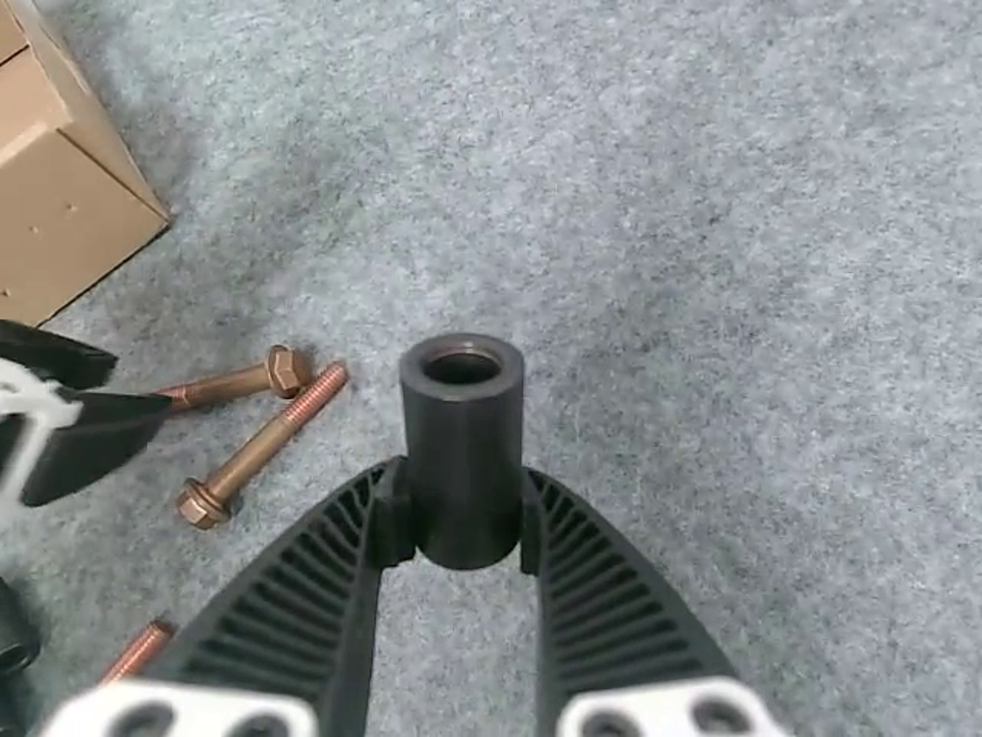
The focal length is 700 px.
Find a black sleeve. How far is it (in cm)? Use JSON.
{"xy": [459, 430], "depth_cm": 10.9}
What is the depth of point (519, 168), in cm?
27.9
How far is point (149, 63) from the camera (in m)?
0.357
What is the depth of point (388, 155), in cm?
29.6
